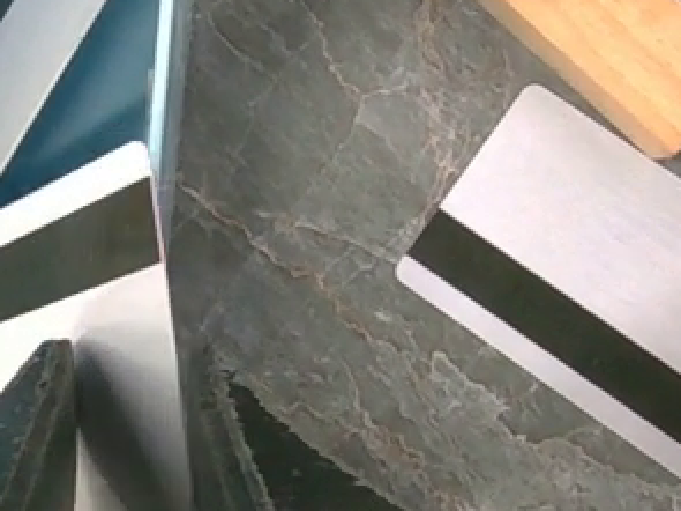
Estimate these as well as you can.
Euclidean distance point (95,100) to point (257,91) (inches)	1.5
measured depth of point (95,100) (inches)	8.8
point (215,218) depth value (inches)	9.1
